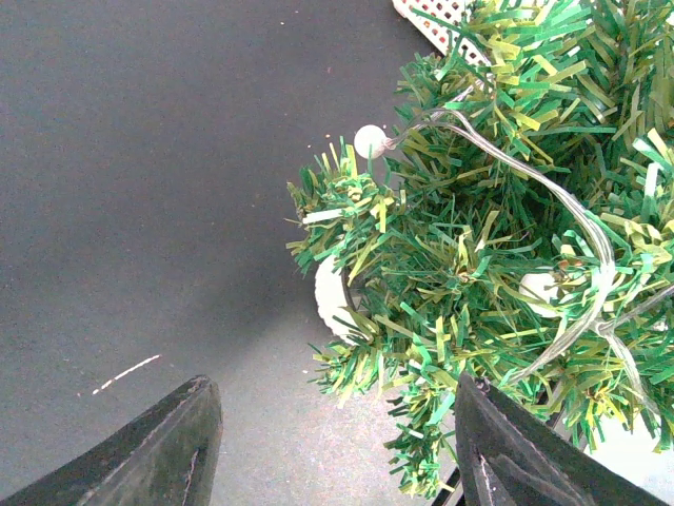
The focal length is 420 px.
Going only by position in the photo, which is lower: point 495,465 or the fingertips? In the photo, point 495,465 appears lower than the fingertips.
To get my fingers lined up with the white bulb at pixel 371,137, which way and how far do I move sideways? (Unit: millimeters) For the white bulb at pixel 371,137: 13 mm right.
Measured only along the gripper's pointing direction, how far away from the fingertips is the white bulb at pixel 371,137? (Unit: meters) That'd be 0.129 m.
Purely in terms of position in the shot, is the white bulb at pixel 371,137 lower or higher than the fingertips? The white bulb at pixel 371,137 is higher in the shot.
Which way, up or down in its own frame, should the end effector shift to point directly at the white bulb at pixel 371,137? To aim directly at the white bulb at pixel 371,137, the end effector must shift, in its own frame, up.
